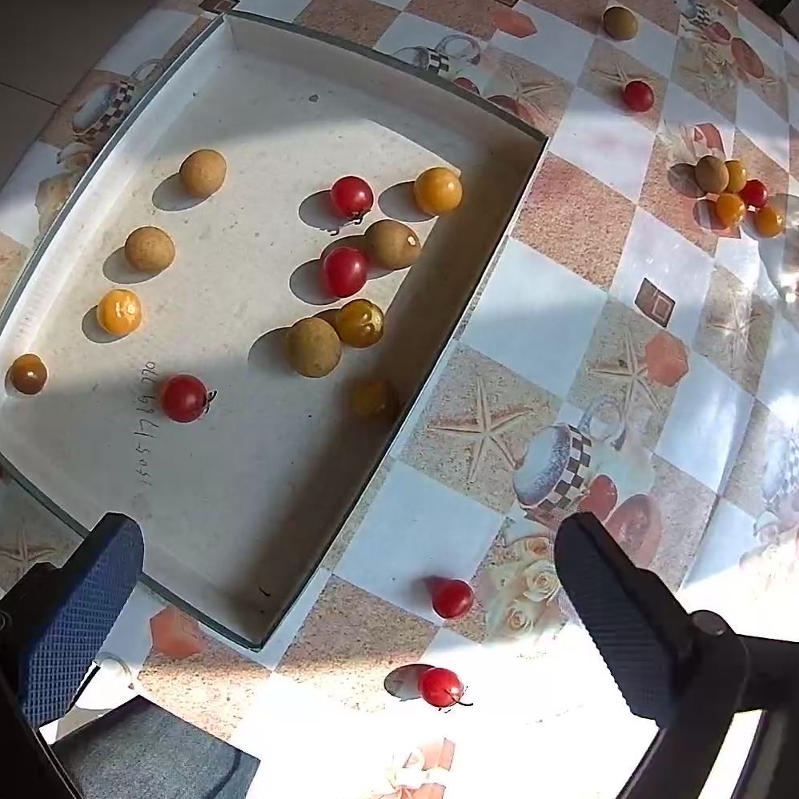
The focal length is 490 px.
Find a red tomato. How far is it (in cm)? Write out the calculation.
Position in the image: (343, 266)
Endpoints: (342, 247), (348, 296)
Size in pixels = sqrt((348 - 342)^2 + (296 - 247)^2) = 49 px
Physical size: about 2.4 cm
Distance = focal length * physical size / size in pixels = 490 * 2.4 / 49 = 24.0 cm
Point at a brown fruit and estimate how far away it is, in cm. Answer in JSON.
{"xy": [148, 248], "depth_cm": 22.9}
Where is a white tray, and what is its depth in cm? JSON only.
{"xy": [241, 497], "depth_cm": 23.7}
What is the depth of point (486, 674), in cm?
22.4
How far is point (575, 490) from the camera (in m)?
0.233
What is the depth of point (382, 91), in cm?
25.3
